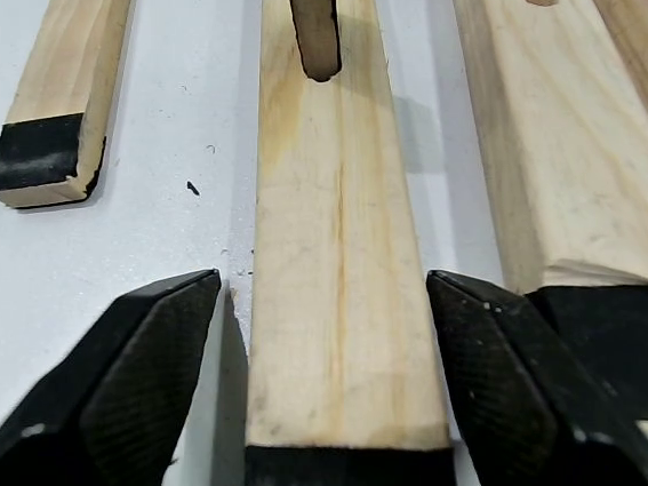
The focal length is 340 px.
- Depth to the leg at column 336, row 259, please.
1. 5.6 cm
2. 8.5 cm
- 2
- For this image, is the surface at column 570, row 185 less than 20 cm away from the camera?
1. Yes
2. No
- 1
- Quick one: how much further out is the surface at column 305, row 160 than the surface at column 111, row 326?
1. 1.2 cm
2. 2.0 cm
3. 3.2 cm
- 3
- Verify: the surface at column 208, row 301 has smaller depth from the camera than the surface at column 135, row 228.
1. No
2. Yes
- 2
